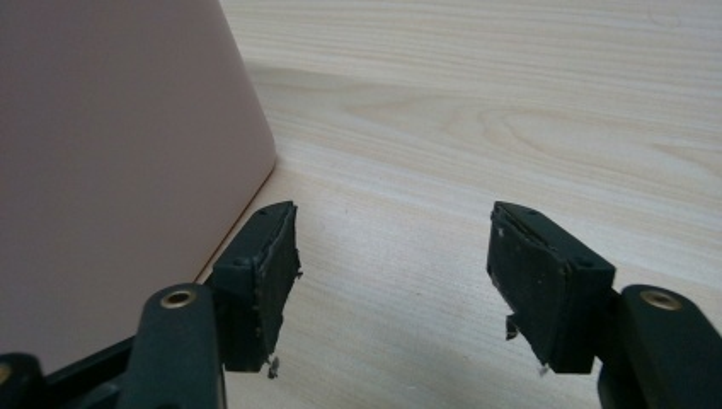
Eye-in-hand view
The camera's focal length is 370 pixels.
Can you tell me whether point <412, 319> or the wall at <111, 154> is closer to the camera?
The wall at <111, 154>.
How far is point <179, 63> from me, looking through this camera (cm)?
12.3 centimeters.
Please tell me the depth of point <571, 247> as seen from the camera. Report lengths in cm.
7.4 centimeters.
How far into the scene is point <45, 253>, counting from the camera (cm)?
10.1 centimeters.
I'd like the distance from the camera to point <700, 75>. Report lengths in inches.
7.9 inches.
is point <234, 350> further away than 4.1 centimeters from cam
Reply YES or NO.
YES.
